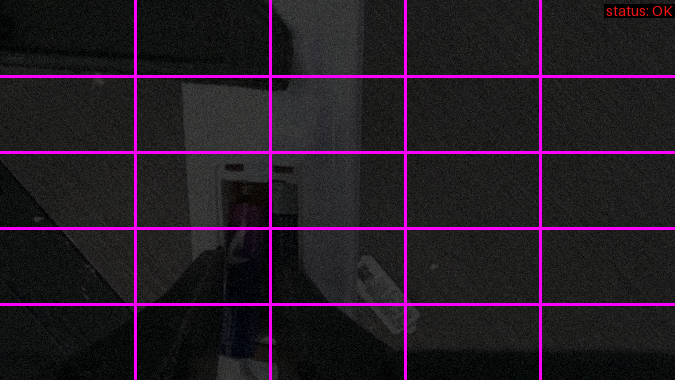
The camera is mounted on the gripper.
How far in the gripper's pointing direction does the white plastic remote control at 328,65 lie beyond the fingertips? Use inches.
1.2 inches.

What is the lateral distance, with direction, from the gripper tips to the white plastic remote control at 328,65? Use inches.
0.8 inches to the right.

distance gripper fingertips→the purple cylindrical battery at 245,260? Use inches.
0.2 inches.

